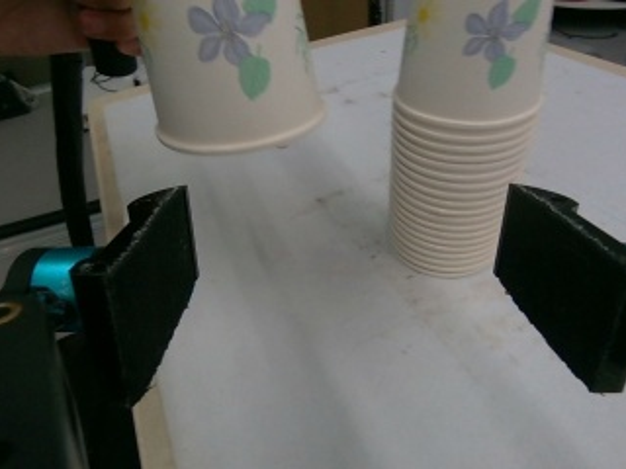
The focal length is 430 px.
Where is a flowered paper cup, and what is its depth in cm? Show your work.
Location: (235, 98)
Edge pixels: (152, 83), (307, 54)
Apparent span = √((307 − 152)² + (83 − 54)²) = 158 px
Real span ≈ 5.7 cm
Distance from the camera = focal length × real span / apparent span = 430 × 5.7 / 158 = 15.5 cm
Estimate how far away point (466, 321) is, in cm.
22.9
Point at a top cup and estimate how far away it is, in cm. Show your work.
Location: (476, 40)
Edge pixels: (403, 49), (543, 66)
Apparent span = √((543 − 403)² + (66 − 49)²) = 141 px
Real span ≈ 6.1 cm
Distance from the camera = focal length × real span / apparent span = 430 × 6.1 / 141 = 18.6 cm
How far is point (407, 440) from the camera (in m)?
0.186
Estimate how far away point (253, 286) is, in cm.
26.3
